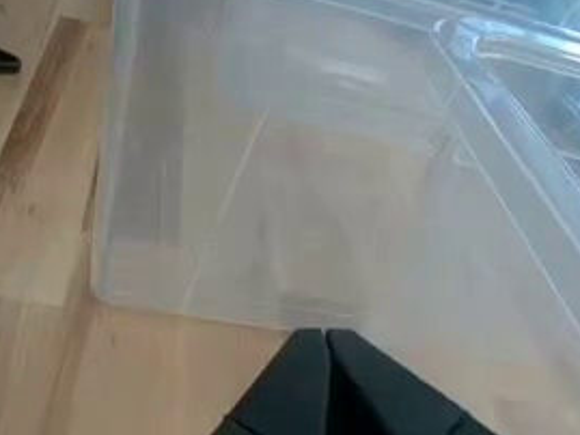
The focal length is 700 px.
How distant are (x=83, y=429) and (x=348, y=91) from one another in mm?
136

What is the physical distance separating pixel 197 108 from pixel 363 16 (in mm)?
58

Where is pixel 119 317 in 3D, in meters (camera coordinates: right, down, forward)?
(-0.066, 0.039, 0.266)

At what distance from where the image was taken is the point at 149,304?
0.902 ft

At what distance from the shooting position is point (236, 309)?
0.920 feet

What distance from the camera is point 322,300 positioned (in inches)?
11.02

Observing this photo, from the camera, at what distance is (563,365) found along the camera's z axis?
0.334 meters

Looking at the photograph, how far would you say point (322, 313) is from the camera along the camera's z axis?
0.934 ft

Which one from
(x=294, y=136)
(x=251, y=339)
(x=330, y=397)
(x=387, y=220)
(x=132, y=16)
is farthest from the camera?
(x=251, y=339)

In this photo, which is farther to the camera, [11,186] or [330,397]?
[11,186]

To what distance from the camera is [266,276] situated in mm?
269

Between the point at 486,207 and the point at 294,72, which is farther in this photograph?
the point at 486,207

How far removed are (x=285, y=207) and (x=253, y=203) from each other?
0.46 inches

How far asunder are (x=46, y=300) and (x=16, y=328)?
0.018 meters

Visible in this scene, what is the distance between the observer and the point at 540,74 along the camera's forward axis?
0.200 metres

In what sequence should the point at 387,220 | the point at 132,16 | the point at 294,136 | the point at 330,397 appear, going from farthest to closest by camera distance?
the point at 387,220, the point at 294,136, the point at 132,16, the point at 330,397

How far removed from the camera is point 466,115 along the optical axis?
0.683 feet

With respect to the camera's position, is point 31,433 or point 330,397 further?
point 31,433

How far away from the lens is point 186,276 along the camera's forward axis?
26.6cm

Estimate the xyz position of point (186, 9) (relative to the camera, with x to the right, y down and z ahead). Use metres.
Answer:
(-0.029, -0.057, 0.193)

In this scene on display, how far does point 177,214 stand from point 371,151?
7.1 centimetres

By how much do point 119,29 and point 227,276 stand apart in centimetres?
10.5

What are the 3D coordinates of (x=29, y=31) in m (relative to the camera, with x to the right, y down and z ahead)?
(-0.165, -0.118, 0.438)
